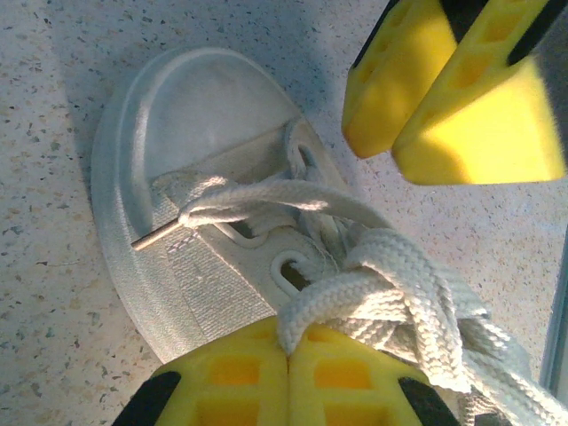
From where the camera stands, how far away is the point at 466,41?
0.093m

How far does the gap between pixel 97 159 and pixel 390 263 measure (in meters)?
0.110

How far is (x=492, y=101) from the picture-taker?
0.263 feet

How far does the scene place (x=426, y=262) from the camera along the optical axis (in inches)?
3.07

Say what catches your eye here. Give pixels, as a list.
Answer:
- bunched laces (390,284)

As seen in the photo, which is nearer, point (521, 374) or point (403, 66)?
point (521, 374)

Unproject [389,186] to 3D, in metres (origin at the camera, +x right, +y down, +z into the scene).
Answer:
(0.069, -0.017, 0.228)

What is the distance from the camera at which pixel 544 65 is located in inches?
2.92

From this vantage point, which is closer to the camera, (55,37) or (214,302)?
(214,302)

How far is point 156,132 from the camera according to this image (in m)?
0.113

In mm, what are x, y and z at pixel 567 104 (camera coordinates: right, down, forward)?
(66, -25, 79)

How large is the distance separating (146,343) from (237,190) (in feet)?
0.260

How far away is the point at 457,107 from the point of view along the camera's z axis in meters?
0.086

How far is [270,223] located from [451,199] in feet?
0.638

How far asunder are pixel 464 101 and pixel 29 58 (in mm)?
168

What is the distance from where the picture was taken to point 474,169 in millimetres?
93

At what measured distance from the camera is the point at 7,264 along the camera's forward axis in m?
0.122

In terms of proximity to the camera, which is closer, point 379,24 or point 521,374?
point 521,374
